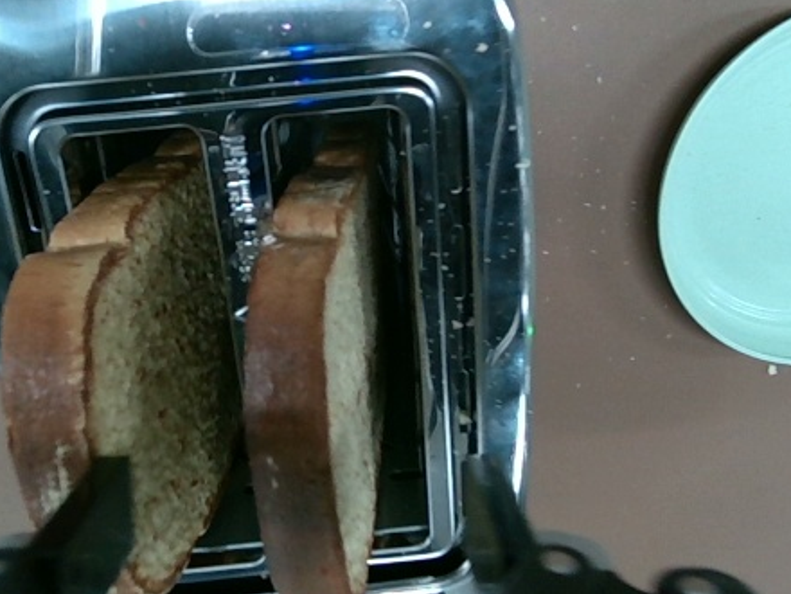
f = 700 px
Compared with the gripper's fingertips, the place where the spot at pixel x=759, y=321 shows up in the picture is higher.
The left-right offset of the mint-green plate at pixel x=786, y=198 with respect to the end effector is 10 inches to the right.
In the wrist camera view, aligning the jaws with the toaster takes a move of 0 inches to the left and 4 inches up.
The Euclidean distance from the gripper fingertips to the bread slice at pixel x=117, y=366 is 2 inches.
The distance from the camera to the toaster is 6 inches.
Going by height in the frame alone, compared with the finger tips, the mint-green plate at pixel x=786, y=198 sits higher.
